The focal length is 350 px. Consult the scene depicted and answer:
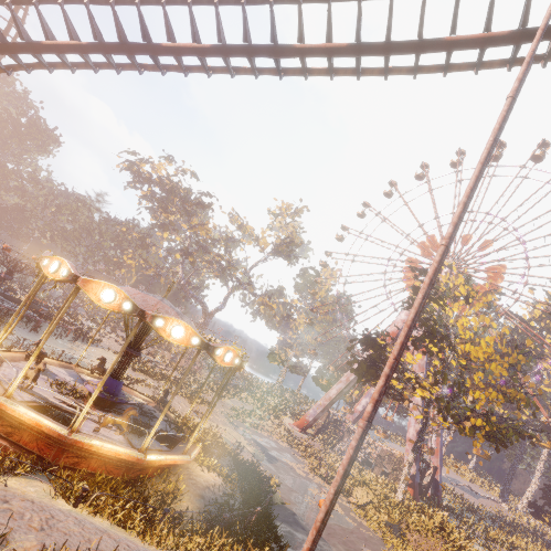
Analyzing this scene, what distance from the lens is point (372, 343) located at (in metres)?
28.0

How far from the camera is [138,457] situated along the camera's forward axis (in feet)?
31.4

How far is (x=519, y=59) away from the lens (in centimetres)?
1099

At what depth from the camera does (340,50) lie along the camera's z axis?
11.3 m

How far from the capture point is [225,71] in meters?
13.9

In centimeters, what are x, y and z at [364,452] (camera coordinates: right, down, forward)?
(1016, 2008, 3772)

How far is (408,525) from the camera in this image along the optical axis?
805 inches

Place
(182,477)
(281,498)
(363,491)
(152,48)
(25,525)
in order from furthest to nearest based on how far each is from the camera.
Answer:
(363,491) > (281,498) > (152,48) > (182,477) > (25,525)

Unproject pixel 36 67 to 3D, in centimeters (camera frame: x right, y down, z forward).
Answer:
(-933, -805, 1527)

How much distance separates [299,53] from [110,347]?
1170 inches

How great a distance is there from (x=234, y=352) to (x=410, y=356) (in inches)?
730

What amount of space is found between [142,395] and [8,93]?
97.1m

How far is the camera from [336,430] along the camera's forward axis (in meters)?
41.9

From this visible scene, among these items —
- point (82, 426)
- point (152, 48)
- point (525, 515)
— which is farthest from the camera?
point (525, 515)

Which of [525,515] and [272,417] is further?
[525,515]

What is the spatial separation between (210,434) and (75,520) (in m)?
10.9

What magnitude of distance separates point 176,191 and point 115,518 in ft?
161

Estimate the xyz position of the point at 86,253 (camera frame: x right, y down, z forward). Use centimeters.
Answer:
(-4098, -423, 8050)

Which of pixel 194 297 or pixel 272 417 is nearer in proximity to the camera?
pixel 272 417

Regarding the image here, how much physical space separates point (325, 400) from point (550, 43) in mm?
39123

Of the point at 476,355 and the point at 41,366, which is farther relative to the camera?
the point at 476,355

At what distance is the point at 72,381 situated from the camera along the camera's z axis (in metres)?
13.7

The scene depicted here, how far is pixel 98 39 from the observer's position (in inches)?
528
